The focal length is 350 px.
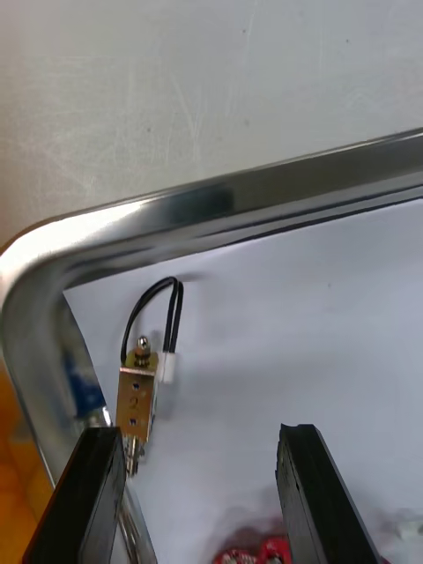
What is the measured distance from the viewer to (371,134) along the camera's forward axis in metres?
0.131

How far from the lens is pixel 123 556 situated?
0.150 meters

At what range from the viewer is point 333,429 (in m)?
0.148

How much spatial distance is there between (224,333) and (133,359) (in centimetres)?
3.7

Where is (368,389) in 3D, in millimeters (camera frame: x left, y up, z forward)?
(-70, -49, 145)

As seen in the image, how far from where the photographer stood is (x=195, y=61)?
126 millimetres

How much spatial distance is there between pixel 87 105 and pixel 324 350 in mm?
133

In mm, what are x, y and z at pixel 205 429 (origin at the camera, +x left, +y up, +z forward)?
(-1, -67, 147)

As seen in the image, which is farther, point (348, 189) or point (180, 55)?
point (180, 55)

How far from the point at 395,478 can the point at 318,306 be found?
0.291ft

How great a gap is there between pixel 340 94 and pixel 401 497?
17.4 cm

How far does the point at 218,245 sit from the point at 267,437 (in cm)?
8.6

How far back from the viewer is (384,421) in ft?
0.485

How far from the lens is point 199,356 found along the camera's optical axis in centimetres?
14.2

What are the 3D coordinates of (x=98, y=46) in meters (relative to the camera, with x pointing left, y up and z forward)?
(0.038, 0.082, 0.124)

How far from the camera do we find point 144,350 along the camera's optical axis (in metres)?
0.133

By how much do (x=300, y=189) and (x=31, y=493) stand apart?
145 millimetres

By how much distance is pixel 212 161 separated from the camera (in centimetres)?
13.1

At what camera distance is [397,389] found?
0.146m

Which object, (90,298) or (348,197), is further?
(90,298)

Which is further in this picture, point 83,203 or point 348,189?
point 83,203
